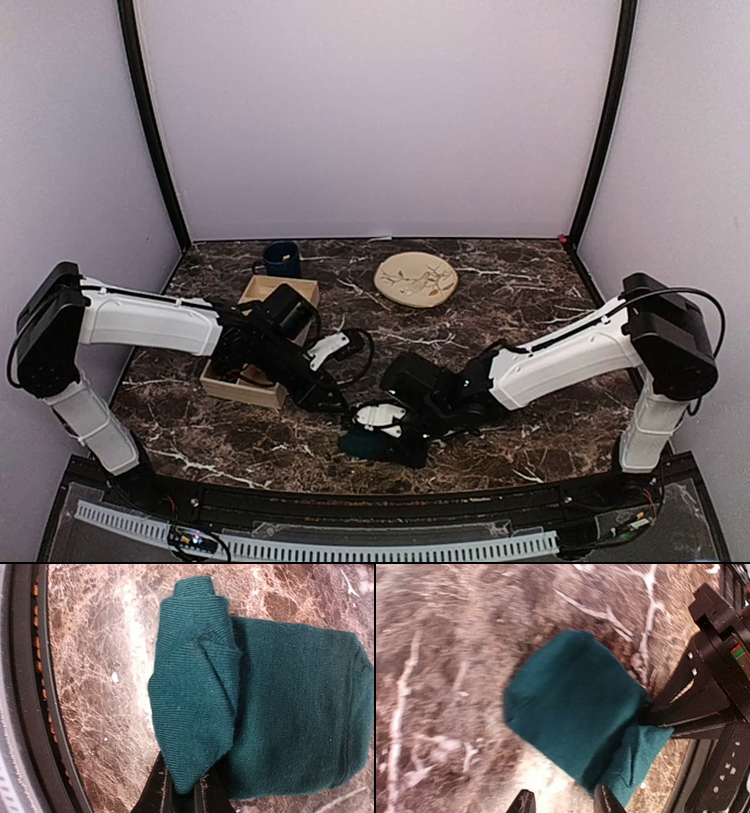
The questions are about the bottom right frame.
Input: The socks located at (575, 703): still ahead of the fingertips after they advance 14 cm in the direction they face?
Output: No
